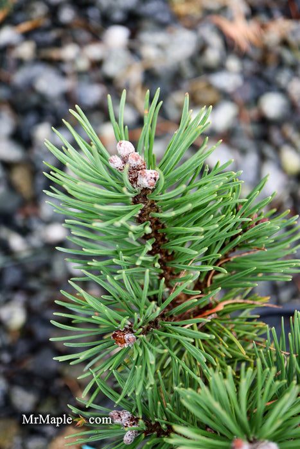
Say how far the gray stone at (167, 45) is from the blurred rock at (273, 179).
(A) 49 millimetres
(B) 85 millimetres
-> B
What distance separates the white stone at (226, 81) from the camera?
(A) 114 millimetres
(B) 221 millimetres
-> B
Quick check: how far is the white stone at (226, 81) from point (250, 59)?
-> 19 millimetres
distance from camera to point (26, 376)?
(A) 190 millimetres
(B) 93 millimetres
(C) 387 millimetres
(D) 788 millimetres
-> A
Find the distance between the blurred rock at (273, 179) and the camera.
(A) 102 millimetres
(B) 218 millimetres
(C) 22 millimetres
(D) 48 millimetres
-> B
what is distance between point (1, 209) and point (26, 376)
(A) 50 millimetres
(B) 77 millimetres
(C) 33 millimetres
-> B
